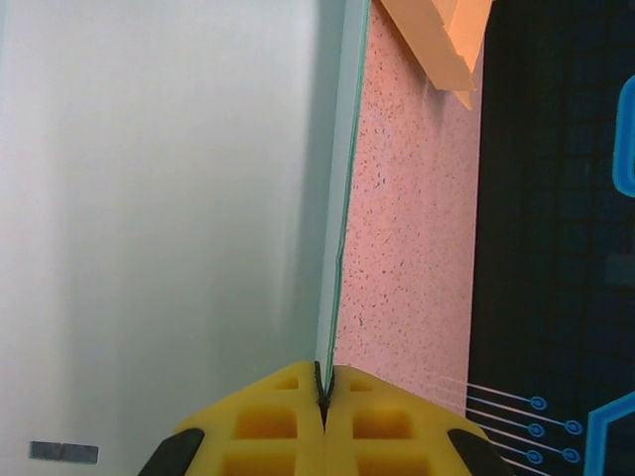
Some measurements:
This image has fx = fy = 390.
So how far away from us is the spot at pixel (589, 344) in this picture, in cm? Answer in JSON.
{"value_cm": 45.0}
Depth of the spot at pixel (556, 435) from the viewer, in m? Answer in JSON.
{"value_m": 0.479}
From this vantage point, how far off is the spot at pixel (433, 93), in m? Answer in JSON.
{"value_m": 0.365}
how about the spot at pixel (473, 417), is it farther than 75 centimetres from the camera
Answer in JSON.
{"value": false}
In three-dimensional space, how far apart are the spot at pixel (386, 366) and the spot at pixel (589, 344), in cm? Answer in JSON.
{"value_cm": 28.8}
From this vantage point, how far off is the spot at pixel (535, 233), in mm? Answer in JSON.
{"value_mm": 473}
